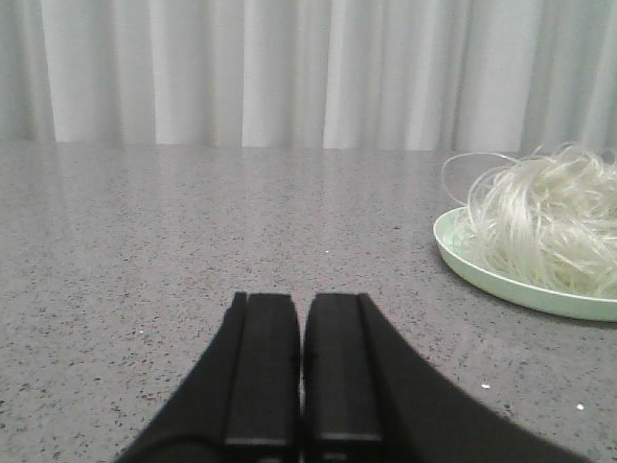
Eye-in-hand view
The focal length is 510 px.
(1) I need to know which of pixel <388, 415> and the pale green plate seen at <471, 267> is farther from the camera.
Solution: the pale green plate seen at <471, 267>
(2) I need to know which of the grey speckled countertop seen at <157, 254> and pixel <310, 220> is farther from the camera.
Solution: pixel <310, 220>
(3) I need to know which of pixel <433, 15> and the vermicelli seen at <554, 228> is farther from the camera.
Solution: pixel <433, 15>
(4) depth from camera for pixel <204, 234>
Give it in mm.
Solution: 451 millimeters
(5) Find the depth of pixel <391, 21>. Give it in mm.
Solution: 733 millimeters
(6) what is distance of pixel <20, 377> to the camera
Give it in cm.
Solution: 26.5 centimeters
